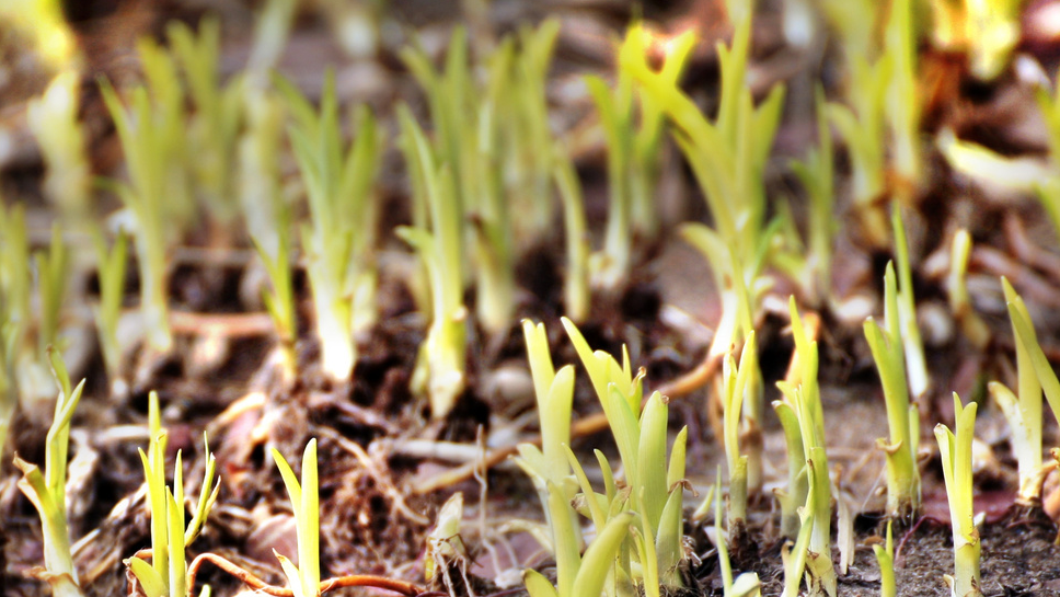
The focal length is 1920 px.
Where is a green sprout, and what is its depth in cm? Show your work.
Pixel: (724, 173)
Edges: (738, 24), (741, 340)
Apparent span = sqrt((741 - 738)^2 + (340 - 24)^2) = 316 px
Real span: about 9.5 cm
Depth = focal length * real span / apparent span = 1920 * 9.5 / 316 = 57.7 cm
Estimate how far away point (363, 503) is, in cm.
55.2
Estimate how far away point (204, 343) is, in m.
0.639
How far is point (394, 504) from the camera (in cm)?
55.0
